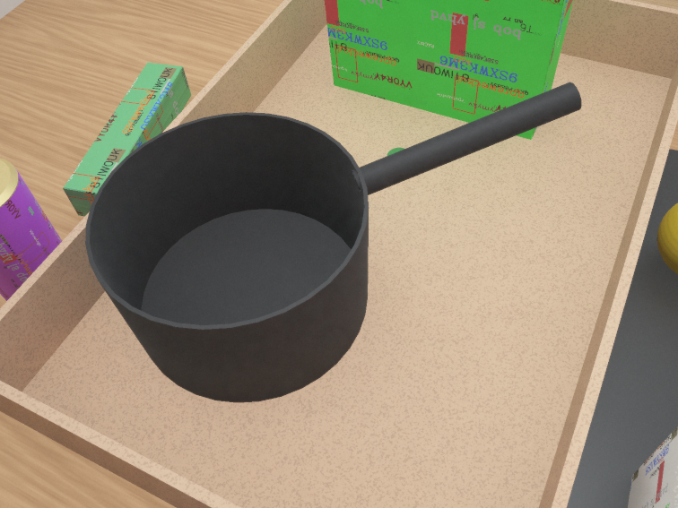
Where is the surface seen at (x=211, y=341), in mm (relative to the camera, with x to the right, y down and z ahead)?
(-81, 56, 415)

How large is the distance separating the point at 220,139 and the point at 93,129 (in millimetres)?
233

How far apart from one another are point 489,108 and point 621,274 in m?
0.24

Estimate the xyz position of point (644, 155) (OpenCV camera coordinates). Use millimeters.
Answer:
(292, -94, 626)

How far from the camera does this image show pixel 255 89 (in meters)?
0.68

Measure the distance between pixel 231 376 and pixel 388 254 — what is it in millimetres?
186

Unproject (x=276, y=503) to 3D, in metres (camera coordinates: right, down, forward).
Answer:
(-0.043, 0.172, 0.449)

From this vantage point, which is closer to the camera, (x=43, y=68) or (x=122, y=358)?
(x=122, y=358)

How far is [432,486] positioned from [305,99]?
1.397ft

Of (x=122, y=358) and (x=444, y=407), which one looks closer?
(x=444, y=407)

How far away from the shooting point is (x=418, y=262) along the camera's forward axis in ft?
1.85

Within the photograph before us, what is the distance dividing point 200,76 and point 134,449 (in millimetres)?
434

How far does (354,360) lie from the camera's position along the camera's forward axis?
0.51 meters

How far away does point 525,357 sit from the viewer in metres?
0.51

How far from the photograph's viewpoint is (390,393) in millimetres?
493

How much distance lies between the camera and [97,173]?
0.60 meters

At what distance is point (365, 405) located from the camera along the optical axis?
48.9 cm

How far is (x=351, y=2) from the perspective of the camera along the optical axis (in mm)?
614

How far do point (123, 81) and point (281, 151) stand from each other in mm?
302

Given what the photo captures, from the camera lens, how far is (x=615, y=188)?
60.3cm

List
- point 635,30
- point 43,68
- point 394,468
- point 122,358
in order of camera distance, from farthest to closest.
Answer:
point 43,68
point 635,30
point 122,358
point 394,468

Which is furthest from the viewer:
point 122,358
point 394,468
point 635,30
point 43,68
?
point 43,68
